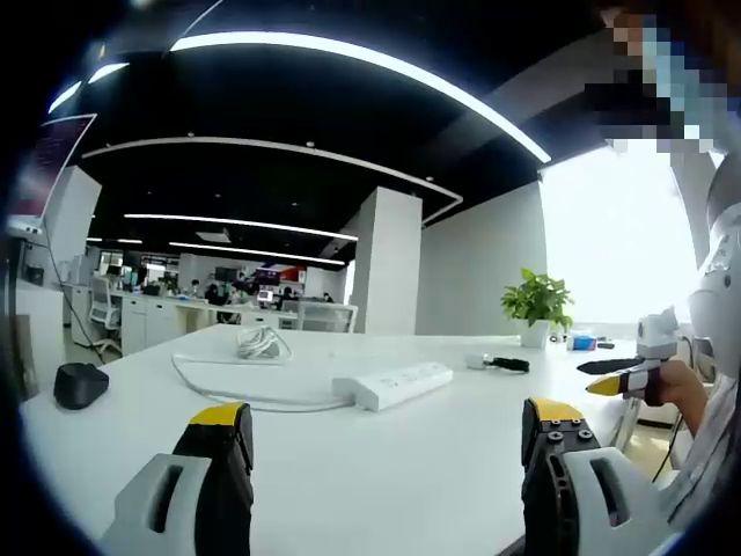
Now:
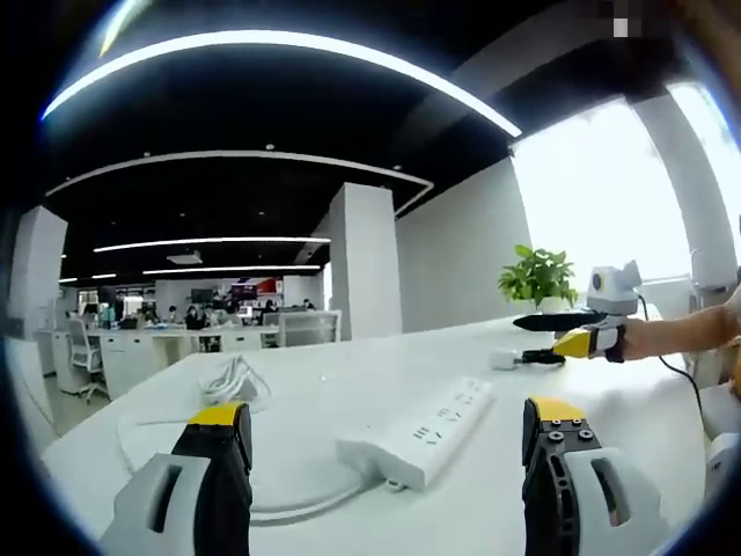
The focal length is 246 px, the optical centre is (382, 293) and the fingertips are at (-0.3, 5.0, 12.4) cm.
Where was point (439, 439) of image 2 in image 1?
[395, 386]
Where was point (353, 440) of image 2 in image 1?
[343, 377]
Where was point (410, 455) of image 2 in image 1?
[374, 388]
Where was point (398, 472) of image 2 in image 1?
[365, 398]
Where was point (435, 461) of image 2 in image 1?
[389, 397]
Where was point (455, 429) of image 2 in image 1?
[411, 386]
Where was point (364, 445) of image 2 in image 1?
[349, 381]
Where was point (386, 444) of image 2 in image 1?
[363, 380]
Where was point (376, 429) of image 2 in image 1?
[359, 375]
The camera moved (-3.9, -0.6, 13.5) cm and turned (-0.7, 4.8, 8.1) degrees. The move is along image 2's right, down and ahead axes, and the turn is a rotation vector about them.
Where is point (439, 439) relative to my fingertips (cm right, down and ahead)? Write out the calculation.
In image 1: (395, 386)
Lens distortion: too large to triangulate
Depth ≈ 17.7 cm
Right of the camera ≈ 4.8 cm
Down from the camera ≈ 12.3 cm
From the fingertips = (right, down, depth) - fingertips = (4.8, 12.3, 17.7) - (-0.3, 5.0, 12.4) = (5.1, 7.3, 5.3) cm
Between the fingers? no
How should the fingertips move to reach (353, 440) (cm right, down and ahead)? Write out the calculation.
In image 1: (343, 377)
Lens distortion: too large to triangulate
Depth ≈ 17.8 cm
Right of the camera ≈ -2.4 cm
Down from the camera ≈ 12.3 cm
From the fingertips = (right, down, depth) - fingertips = (-2.4, 12.3, 17.8) - (-0.3, 5.0, 12.4) = (-2.1, 7.3, 5.4) cm
Between the fingers? no
